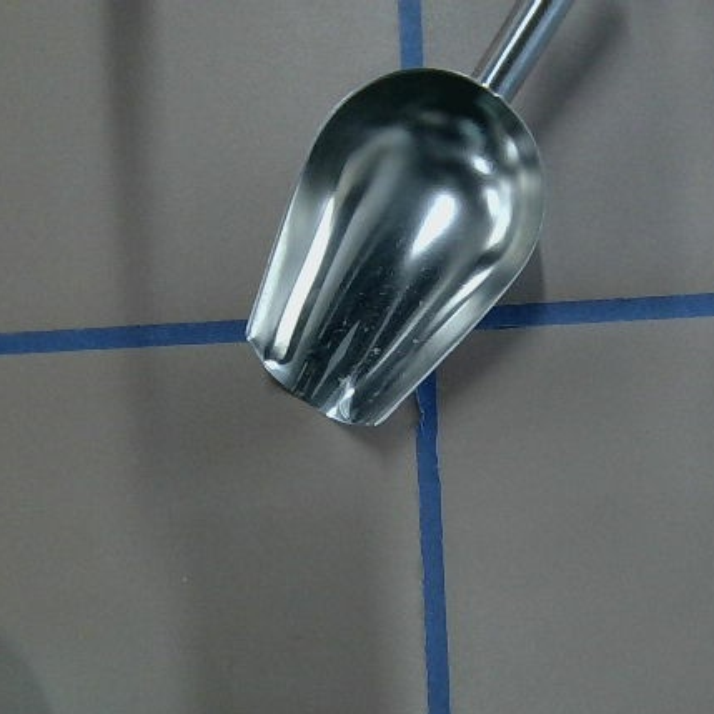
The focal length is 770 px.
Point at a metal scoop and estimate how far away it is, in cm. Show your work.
Position in the image: (410, 228)
Endpoints: (312, 152), (535, 244)
Apparent size = sqrt((535 - 312)^2 + (244 - 152)^2) = 241 px
Physical size ≈ 9.6 cm
Distance = focal length * physical size / apparent size = 770 * 9.6 / 241 = 30.7 cm
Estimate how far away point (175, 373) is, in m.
0.35
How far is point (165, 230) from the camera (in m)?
0.35
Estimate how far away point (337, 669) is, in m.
0.34
